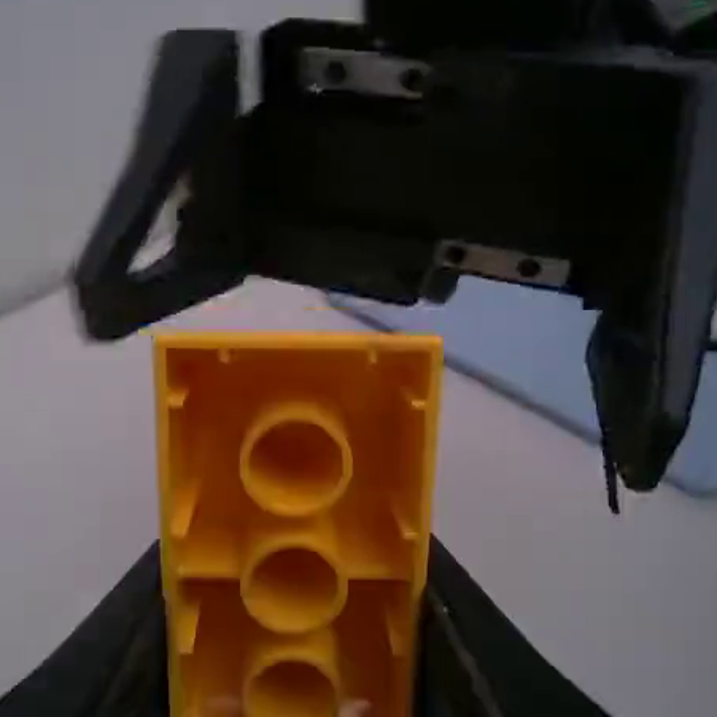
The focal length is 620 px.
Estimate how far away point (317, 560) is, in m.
0.08
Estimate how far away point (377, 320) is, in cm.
57.8
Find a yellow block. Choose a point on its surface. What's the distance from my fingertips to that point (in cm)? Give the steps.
Where the fingertips would meet: at (295, 566), depth ≈ 9.5 cm
Yellow block: at (298, 437), depth ≈ 7.5 cm
Ahead = object depth − fingertip depth = 7.5 − 9.5 = -2.0 cm
Right of the fingertips ≈ 0.0 cm
Down from the fingertips ≈ -2.3 cm
Total distance = √(ahead² + right² + down²) = √((-2.0)² + 0.0² + (-2.3)²) = 3.0 cm
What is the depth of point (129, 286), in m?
0.12
